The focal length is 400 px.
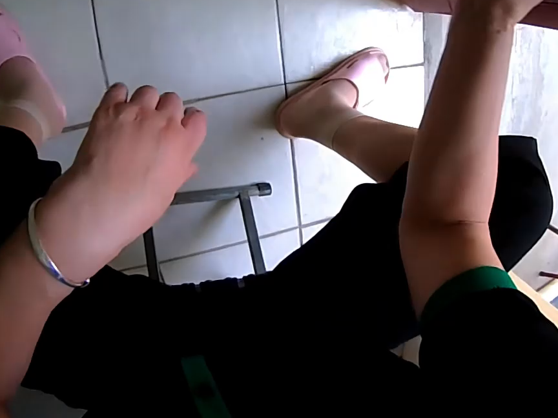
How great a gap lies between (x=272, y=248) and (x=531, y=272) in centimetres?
112.0

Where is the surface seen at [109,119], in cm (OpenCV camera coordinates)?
(-11.4, -5.7, 24.2)

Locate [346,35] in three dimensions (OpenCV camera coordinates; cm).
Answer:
(12.6, -32.4, 68.5)

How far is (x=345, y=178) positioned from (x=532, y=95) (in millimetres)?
629

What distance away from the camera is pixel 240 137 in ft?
2.388

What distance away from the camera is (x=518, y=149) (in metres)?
0.420

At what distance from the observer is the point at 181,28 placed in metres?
0.591

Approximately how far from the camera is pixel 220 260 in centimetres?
81.4

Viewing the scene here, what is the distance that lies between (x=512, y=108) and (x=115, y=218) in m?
1.018

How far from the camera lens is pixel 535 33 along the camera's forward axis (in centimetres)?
82.0

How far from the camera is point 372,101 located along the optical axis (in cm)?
73.3

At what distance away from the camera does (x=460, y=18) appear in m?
0.260

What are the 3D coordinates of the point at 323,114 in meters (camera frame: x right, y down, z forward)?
(0.073, -0.153, 0.629)

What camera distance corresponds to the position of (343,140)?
23.28 inches

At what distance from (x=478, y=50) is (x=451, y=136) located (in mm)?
75

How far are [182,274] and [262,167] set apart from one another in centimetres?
28.4

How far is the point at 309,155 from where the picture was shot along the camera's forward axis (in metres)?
0.779
